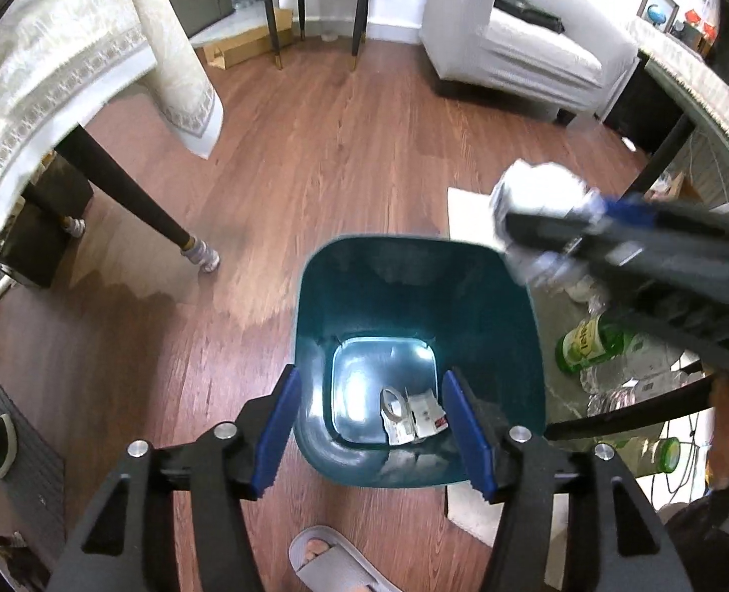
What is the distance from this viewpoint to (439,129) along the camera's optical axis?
2.655 ft

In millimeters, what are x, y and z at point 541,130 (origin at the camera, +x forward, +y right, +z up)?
(889, 659, 617)

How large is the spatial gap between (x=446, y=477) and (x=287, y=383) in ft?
0.66

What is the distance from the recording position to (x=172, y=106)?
24.6 cm

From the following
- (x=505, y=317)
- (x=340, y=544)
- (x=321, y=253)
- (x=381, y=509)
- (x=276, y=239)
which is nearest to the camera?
(x=321, y=253)

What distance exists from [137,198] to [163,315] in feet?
0.90

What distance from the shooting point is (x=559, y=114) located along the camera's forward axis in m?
0.95

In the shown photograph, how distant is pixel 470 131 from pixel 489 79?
215 millimetres

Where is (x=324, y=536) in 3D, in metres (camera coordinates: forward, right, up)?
(0.382, -0.066, -0.387)

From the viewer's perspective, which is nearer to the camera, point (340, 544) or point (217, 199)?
point (340, 544)

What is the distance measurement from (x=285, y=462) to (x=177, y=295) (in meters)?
0.39

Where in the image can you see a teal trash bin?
(321, 312)

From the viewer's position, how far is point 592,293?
1.372ft

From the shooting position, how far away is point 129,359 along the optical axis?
48.8 cm

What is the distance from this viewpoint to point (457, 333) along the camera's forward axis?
1.452 feet

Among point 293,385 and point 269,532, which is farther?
point 269,532

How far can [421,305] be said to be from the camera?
442 millimetres

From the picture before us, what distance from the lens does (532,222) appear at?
107 millimetres
